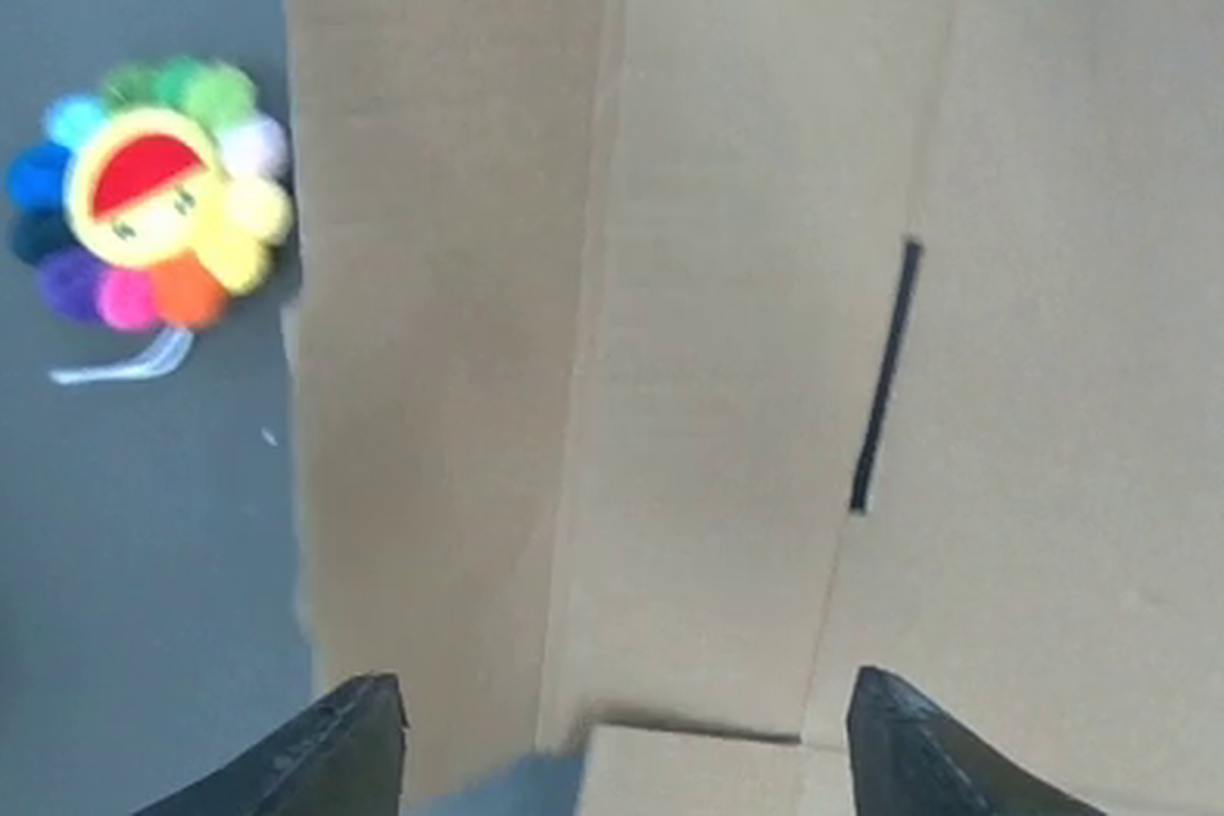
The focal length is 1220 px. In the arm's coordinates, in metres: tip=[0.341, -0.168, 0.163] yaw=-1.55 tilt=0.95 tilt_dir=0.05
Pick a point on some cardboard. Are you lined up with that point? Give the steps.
Cardboard: at (1216, 474)
Spot straight below the gripper: (659, 676)
Error right in the picture: about 0.132 m
Error up in the picture: about 0.046 m
Picture right, in the arm's axes = (cos(yaw), sin(yaw)) = (cos(-1.55), sin(-1.55)) = (0.021, -1.000)
Picture up, in the arm's axes = (-sin(yaw), cos(yaw)) = (1.000, 0.021)
Move = error right * picture right + error up * picture up = 0.132 * (0.021, -1.000) + 0.046 * (1.000, 0.021) = (0.049, -0.131) m
New position = tip + move = (0.341, -0.168) + (0.049, -0.131) = (0.390, -0.299) m
Distance to move = sqrt(0.049^2 + (-0.131)^2) = 0.140 m
Lined up (within 0.02 m)? 0.140 >= 0.02, so no
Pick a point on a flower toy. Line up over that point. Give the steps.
Flower toy: at (151, 200)
Spot straight below the gripper: (659, 676)
Error right in the picture: about -0.119 m
Error up in the picture: about 0.112 m
Picture right, in the arm's axes = (cos(yaw), sin(yaw)) = (cos(-1.55), sin(-1.55)) = (0.021, -1.000)
Picture up, in the arm's axes = (-sin(yaw), cos(yaw)) = (1.000, 0.021)
Move = error right * picture right + error up * picture up = -0.119 * (0.021, -1.000) + 0.112 * (1.000, 0.021) = (0.110, 0.121) m
New position = tip + move = (0.341, -0.168) + (0.110, 0.121) = (0.451, -0.047) m
Distance to move = sqrt(0.110^2 + 0.121^2) = 0.164 m
Lined up before moving (within 0.02 m)? 0.164 >= 0.02, so no
